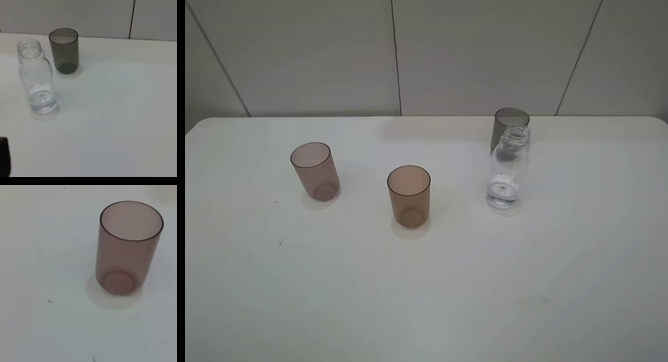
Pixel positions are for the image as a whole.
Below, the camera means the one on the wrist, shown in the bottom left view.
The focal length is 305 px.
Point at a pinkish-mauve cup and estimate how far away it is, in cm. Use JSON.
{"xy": [128, 247], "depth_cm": 39.0}
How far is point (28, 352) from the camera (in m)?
0.402
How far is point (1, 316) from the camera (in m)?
0.440
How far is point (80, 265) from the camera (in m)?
0.505
